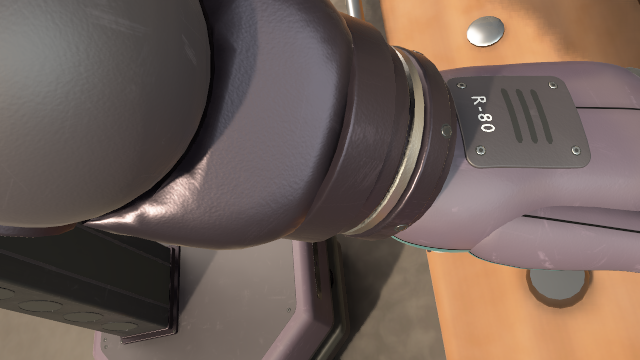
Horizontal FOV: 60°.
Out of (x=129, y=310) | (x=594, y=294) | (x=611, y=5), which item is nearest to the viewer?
(x=594, y=294)

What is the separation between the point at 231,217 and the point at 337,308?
3.397ft

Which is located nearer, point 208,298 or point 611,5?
point 611,5

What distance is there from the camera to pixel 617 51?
43.3 centimetres

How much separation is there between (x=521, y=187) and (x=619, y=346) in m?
0.25

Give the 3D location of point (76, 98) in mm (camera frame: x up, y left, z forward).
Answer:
(14, 43, 97)

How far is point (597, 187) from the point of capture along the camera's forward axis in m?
0.17

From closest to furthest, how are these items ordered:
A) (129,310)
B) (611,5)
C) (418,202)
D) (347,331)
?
(418,202) < (611,5) < (129,310) < (347,331)

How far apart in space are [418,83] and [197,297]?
102.9 centimetres

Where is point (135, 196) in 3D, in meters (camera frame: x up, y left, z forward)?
(-0.004, 0.042, 0.126)

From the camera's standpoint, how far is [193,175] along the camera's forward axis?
0.13 meters

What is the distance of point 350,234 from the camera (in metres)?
0.16

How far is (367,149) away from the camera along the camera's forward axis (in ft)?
0.43

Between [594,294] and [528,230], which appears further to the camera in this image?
[594,294]

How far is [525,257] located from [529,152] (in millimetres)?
32

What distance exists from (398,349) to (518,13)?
0.85 m

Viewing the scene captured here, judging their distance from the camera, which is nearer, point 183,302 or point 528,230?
point 528,230

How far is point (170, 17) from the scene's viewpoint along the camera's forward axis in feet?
0.36

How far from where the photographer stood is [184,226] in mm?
135

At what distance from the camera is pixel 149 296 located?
1055 millimetres

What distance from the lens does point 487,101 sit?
16.9 centimetres

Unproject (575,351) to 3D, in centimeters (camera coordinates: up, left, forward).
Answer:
(-11.2, -16.6, 36.1)

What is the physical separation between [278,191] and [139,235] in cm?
3.7
